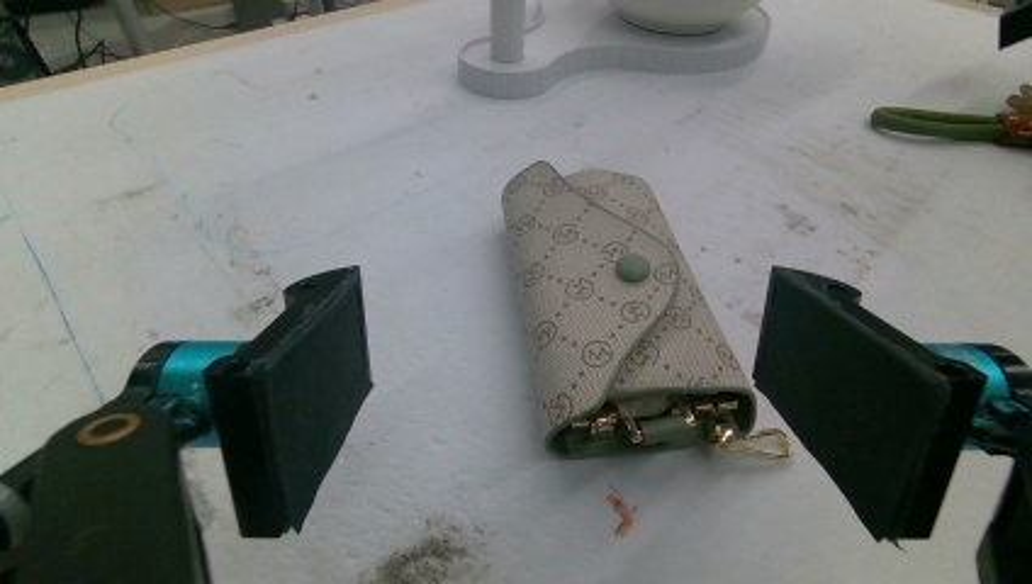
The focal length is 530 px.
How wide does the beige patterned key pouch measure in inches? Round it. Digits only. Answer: 2
